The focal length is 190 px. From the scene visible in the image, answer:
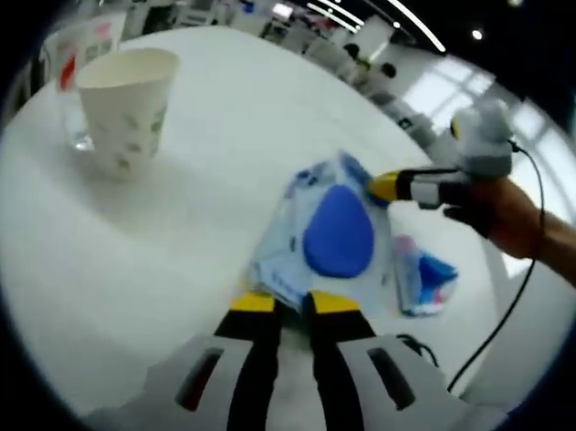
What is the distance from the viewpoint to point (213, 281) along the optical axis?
0.109 meters

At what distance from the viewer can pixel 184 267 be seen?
0.103m

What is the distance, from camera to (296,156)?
0.214 meters

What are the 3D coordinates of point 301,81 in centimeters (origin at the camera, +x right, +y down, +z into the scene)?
(3.2, -33.9, 40.6)

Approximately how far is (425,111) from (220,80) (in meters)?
3.852

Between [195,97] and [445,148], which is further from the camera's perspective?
[445,148]

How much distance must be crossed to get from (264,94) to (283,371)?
34.2 centimetres

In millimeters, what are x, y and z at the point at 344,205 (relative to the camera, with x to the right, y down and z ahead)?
(57, -10, 190)

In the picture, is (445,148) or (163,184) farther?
(445,148)

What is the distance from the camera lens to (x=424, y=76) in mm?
2511

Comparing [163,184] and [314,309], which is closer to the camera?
[314,309]

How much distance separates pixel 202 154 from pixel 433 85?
4.382m

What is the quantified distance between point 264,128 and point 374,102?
2.497 metres

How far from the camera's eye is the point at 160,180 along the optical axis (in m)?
0.120

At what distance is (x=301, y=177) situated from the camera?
0.611 ft

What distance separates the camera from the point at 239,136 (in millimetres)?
186

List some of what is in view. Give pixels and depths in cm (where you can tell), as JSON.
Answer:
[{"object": "wipes pack", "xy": [328, 236], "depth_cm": 16.0}, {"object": "paper cup", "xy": [127, 106]}, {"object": "white desk", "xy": [222, 134], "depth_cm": 17.5}, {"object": "clear glass", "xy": [74, 123]}, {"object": "small packet", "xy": [423, 280], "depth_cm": 19.1}]

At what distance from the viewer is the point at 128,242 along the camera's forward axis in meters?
0.090
